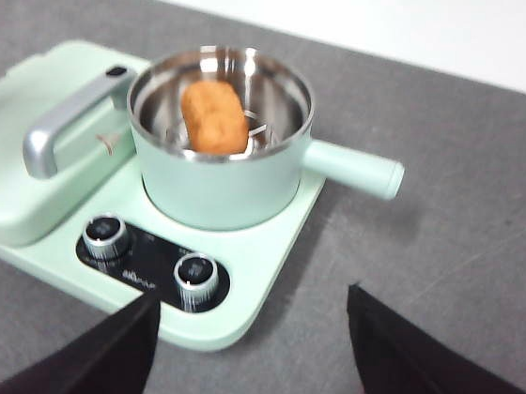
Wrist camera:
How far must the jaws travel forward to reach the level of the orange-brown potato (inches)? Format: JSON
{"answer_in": 10.2}

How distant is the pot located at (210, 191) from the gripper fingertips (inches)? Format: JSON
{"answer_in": 8.8}

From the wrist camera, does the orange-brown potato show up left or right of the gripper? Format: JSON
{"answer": "left"}

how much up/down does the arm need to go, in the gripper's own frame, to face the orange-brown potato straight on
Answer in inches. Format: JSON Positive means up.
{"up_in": 0.6}

